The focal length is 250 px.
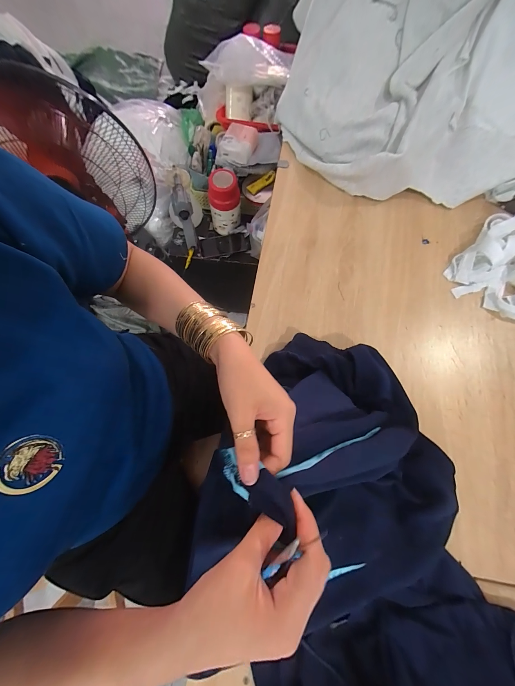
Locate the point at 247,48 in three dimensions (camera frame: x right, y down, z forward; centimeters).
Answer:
(-3.1, -91.5, 79.0)

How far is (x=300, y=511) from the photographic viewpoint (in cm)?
19.5

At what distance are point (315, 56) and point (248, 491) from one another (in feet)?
2.494

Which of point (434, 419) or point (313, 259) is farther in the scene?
point (313, 259)

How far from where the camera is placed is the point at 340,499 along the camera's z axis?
333mm

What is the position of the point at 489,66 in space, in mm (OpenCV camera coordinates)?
(430, -514, 472)

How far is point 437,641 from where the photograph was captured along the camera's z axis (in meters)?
0.292

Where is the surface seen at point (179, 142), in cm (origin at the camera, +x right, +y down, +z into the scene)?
(-37.0, -95.0, 120.2)

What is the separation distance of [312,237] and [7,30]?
86.20 inches

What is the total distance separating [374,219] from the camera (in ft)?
1.697

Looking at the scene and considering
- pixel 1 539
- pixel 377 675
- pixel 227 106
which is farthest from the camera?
pixel 227 106

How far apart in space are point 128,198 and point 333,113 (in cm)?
57.1

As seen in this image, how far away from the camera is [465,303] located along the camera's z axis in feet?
1.540

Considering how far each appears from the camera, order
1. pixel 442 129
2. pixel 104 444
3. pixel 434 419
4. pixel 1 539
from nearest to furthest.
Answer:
pixel 1 539
pixel 104 444
pixel 434 419
pixel 442 129

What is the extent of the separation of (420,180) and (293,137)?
0.956ft

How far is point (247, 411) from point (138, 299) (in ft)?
0.667

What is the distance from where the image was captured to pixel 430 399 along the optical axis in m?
0.415

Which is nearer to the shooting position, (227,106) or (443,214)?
(443,214)

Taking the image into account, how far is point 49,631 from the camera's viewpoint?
21.7cm

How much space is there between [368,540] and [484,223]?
611mm

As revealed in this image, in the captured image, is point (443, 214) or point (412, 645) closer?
point (412, 645)

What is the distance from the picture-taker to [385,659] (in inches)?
11.50

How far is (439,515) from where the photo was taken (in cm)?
32.9
